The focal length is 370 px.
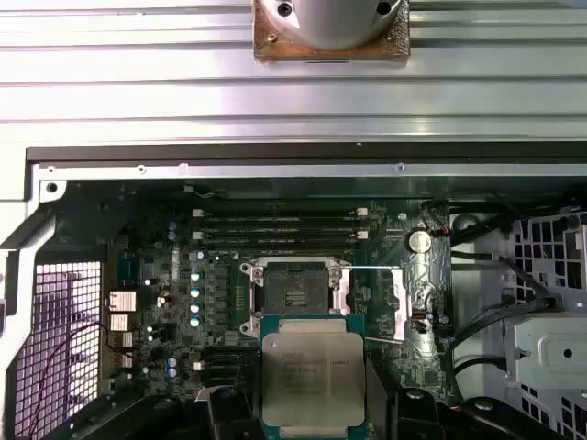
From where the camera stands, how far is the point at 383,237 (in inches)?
13.29

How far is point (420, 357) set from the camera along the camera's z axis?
12.98 inches

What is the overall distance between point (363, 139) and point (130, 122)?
23.5 centimetres

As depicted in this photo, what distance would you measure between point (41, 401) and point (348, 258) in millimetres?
252

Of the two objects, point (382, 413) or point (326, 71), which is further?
point (326, 71)

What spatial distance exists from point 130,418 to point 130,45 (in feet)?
1.26

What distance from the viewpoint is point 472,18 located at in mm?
370

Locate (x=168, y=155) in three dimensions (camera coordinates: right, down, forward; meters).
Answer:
(-0.066, -0.037, 0.194)

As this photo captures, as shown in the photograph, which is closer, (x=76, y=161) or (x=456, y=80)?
(x=76, y=161)

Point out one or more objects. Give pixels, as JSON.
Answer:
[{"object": "cpu cover", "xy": [405, 302]}]

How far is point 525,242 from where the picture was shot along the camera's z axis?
32.5 cm

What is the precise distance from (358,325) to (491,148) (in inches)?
4.64

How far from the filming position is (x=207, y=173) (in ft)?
0.64

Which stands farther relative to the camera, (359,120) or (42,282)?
(359,120)

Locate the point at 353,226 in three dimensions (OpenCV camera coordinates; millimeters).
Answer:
(57, 3, 334)

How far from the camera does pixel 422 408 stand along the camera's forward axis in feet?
0.34

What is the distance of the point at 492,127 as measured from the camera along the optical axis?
0.36m

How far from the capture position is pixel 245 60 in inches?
14.60
